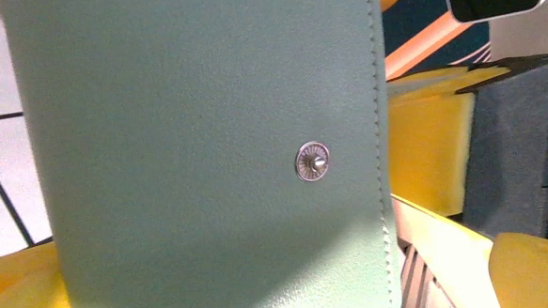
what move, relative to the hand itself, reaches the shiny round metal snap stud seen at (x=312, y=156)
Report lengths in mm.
2 mm to the right, 28 mm up, 0 mm back

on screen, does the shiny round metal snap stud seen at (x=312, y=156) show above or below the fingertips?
above

